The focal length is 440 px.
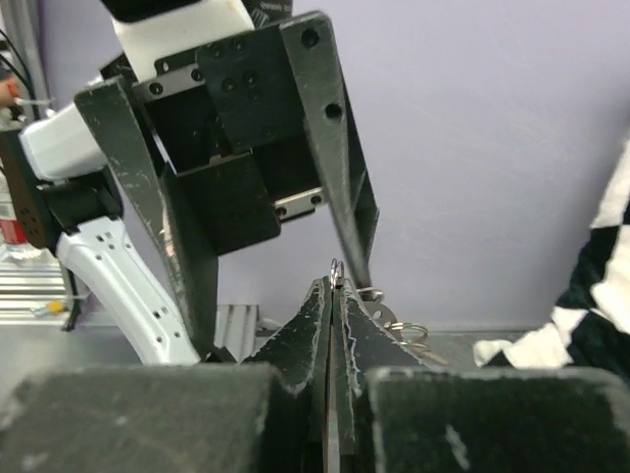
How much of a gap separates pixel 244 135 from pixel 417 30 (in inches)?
20.21

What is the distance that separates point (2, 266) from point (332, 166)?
93.5cm

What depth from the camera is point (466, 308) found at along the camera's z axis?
842 millimetres

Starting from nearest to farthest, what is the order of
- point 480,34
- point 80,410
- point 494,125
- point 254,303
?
point 80,410 → point 480,34 → point 494,125 → point 254,303

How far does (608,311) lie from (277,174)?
484 mm

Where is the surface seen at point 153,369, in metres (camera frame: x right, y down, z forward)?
(-0.013, 0.011, 0.036)

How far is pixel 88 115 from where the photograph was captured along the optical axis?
184 millimetres

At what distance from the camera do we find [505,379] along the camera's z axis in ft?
0.108

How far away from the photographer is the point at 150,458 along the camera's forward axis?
1.21 inches

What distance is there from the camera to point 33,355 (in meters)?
0.671

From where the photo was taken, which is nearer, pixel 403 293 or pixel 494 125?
pixel 494 125

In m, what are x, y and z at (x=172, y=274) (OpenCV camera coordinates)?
(-0.055, 0.015, 0.175)

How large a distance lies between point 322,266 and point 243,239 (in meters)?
0.553

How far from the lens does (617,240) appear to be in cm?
56.0

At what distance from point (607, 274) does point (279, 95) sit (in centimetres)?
53.8

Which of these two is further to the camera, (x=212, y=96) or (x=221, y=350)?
(x=221, y=350)

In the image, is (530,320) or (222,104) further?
(530,320)

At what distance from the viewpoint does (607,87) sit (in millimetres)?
669

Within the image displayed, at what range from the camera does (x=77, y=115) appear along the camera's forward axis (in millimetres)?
403

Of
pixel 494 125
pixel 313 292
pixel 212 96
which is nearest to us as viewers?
pixel 313 292

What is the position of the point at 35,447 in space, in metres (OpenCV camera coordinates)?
(-0.019, 0.015, 0.032)

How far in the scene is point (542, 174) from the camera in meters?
0.728

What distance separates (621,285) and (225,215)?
20.55 inches
